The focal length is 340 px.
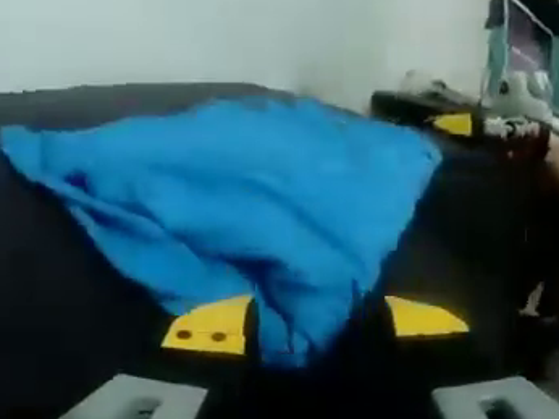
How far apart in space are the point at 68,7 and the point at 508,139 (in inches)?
29.60

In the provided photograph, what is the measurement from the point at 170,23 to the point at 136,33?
0.08 m

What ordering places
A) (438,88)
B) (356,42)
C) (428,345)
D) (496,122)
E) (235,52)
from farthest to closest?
(438,88) > (356,42) > (235,52) > (496,122) > (428,345)

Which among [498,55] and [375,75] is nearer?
[498,55]

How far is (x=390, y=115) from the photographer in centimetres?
137.3

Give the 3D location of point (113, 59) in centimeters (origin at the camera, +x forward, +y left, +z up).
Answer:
(57.9, 34.3, 27.9)

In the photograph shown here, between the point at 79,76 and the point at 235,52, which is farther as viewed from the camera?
the point at 235,52

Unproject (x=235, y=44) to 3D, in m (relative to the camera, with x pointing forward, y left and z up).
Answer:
(0.776, 0.121, 0.403)

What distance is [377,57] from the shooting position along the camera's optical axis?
49.58 inches

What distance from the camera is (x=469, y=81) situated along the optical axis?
206.5 centimetres

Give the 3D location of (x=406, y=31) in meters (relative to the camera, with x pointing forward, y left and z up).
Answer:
(1.316, -0.566, 0.796)

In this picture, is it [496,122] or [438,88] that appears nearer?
[496,122]

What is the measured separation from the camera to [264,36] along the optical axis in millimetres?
822

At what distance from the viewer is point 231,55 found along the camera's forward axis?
78.7 centimetres

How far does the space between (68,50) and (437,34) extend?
1757 mm

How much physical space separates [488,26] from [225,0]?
39.40 inches

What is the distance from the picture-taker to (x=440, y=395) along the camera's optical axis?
0.06 meters

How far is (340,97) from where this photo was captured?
1.22 metres

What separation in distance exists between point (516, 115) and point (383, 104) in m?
1.06

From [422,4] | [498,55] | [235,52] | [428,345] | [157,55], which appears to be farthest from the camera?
[422,4]

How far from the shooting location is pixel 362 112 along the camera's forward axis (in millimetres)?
1377

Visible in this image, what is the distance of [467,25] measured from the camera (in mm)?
1785

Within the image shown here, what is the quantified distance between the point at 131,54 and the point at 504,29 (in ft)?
2.49
